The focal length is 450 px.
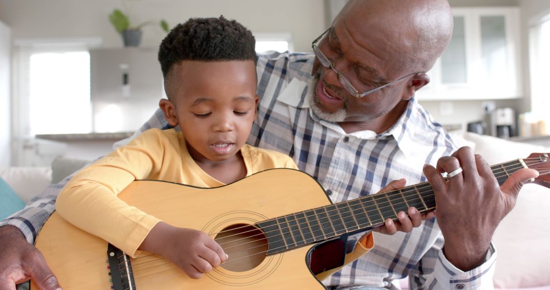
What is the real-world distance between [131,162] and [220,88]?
28 cm

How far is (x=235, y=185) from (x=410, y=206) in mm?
422

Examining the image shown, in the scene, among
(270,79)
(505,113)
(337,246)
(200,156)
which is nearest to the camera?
(337,246)

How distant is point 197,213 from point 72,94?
210 inches

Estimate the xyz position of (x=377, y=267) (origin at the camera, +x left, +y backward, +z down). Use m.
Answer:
(-0.32, -1.39, 0.38)

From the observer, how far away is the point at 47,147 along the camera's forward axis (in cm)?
574

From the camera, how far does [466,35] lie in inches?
209

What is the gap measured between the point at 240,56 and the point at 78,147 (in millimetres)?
2769

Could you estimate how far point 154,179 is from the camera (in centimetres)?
111

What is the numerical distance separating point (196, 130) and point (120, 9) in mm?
5123

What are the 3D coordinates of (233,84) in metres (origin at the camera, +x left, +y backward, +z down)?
(0.11, -1.14, -0.16)

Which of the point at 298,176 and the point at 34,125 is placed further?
the point at 34,125

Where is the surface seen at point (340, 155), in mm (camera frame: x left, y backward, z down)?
(-202, -1386, 32)

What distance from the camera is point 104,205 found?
95 cm

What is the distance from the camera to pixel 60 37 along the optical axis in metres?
5.69

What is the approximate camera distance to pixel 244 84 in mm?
1170

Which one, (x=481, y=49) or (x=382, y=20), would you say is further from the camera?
(x=481, y=49)

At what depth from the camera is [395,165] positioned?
1.39 meters

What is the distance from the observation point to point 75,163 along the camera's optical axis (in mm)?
2205

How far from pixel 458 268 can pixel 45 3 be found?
6083mm

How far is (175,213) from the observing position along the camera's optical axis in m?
1.02

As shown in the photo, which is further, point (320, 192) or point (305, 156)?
point (305, 156)

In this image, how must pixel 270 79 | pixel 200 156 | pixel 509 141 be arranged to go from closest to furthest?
pixel 200 156 → pixel 270 79 → pixel 509 141
